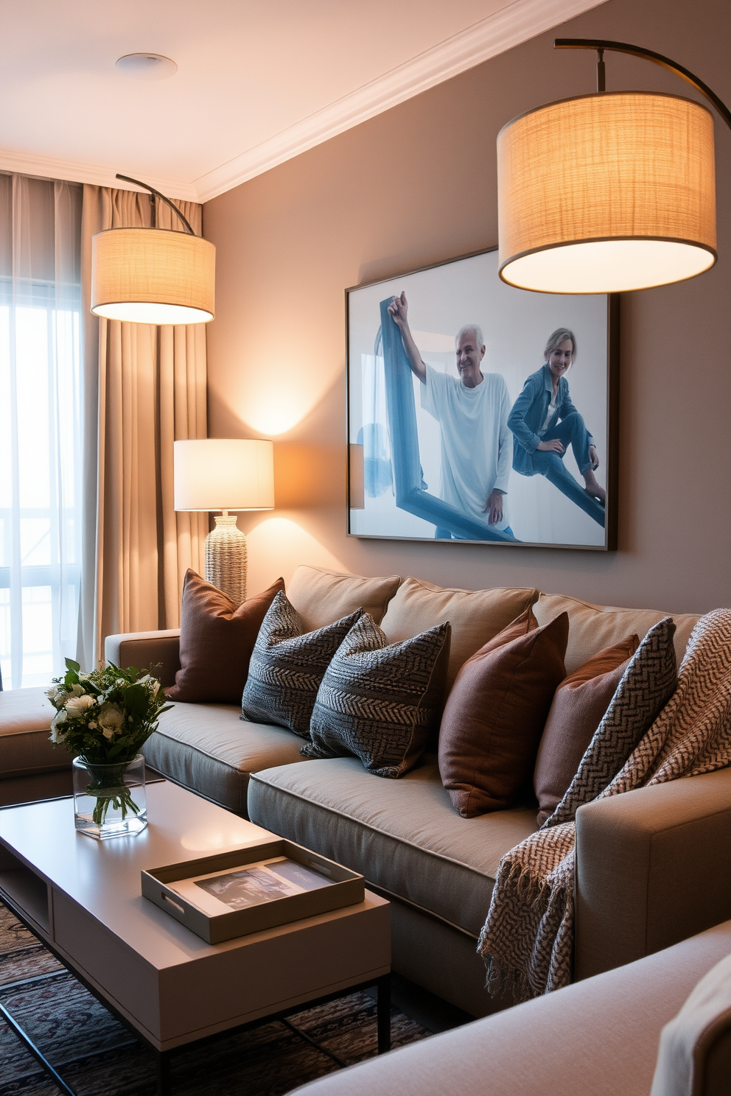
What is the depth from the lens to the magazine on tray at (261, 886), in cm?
190.7
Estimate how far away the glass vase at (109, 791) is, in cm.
231.8
